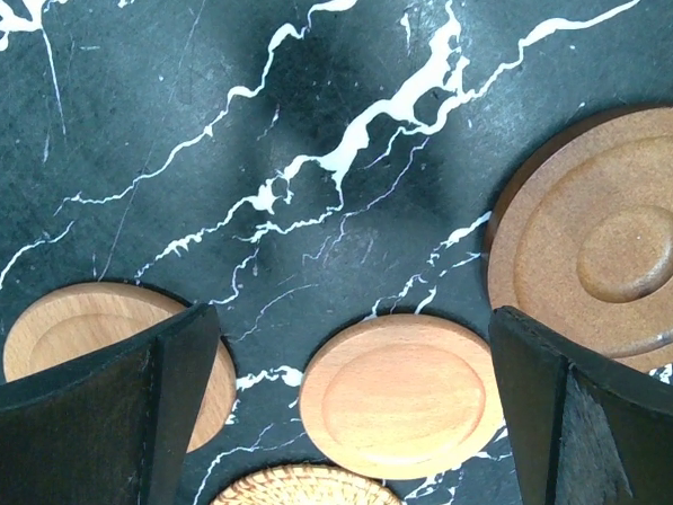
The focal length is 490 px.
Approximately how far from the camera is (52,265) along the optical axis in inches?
7.47

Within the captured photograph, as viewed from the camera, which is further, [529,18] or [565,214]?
[565,214]

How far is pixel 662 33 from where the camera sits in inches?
5.71

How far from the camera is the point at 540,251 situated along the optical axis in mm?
172

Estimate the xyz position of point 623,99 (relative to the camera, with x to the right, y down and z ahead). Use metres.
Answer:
(0.095, -0.051, 0.154)

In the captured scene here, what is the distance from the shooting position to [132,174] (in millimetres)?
173

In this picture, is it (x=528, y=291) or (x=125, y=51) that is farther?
(x=528, y=291)

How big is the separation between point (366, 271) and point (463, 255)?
3.7cm

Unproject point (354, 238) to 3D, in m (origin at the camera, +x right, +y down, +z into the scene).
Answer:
(0.007, -0.005, 0.180)

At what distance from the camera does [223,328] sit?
200 millimetres

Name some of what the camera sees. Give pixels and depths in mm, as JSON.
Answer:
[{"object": "ringed coaster", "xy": [641, 236], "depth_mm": 171}]

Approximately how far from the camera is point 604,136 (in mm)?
150

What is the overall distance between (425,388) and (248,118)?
0.128m

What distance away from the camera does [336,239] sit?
18.1 centimetres

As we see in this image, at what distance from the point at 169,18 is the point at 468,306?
144 mm

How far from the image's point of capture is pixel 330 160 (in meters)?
0.168

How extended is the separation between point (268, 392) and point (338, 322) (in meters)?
0.048

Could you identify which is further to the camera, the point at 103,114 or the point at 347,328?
the point at 347,328
